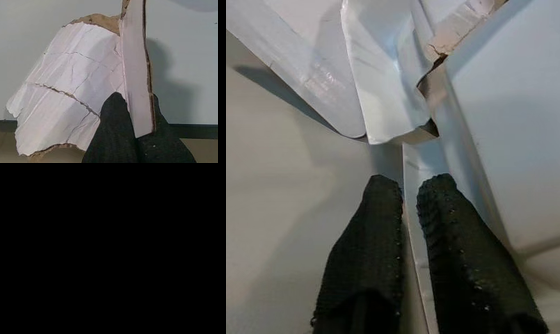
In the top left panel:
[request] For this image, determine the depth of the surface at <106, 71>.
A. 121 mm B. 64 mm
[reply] A. 121 mm
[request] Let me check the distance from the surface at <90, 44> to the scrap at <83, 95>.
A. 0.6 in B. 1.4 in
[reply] B. 1.4 in
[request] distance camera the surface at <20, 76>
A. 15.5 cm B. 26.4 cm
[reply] A. 15.5 cm
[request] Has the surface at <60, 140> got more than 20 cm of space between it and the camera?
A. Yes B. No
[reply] B. No
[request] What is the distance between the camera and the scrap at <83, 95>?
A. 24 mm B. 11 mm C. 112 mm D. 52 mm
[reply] C. 112 mm
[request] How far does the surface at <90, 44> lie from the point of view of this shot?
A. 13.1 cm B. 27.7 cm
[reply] A. 13.1 cm
